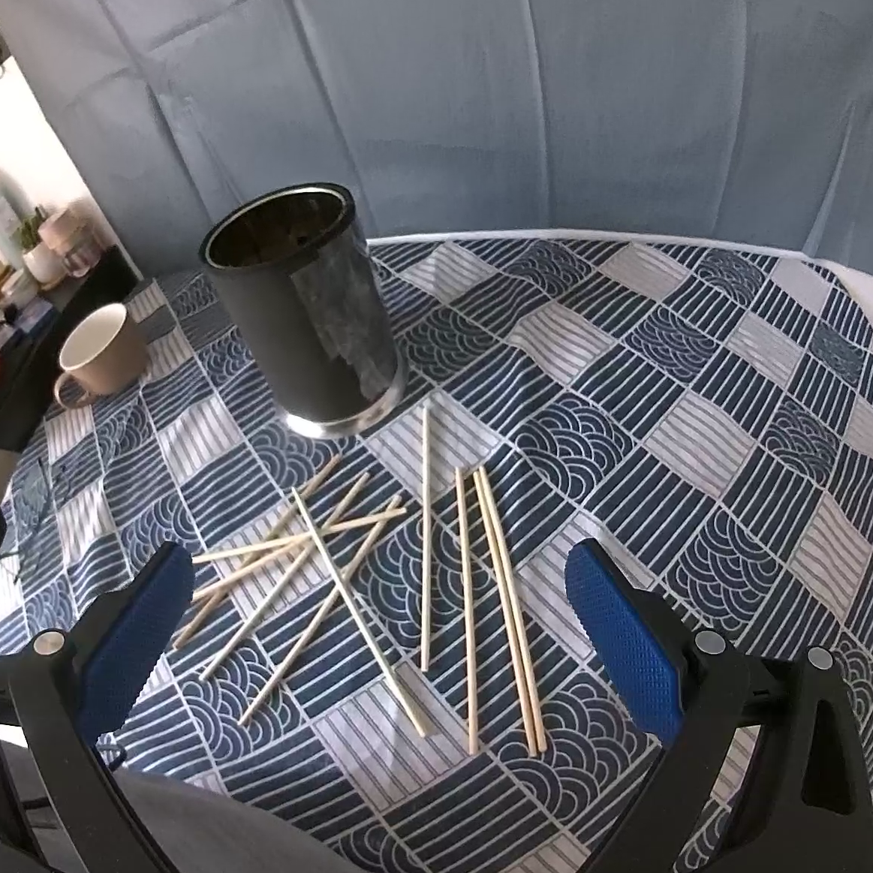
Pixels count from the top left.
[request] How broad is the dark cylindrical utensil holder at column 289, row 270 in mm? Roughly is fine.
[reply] About 97 millimeters
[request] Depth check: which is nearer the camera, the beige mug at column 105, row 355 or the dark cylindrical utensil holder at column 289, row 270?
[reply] The dark cylindrical utensil holder
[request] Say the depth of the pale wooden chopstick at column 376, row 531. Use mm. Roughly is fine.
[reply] About 310 millimeters
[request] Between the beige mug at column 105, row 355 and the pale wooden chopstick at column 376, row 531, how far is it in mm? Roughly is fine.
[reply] About 341 millimeters
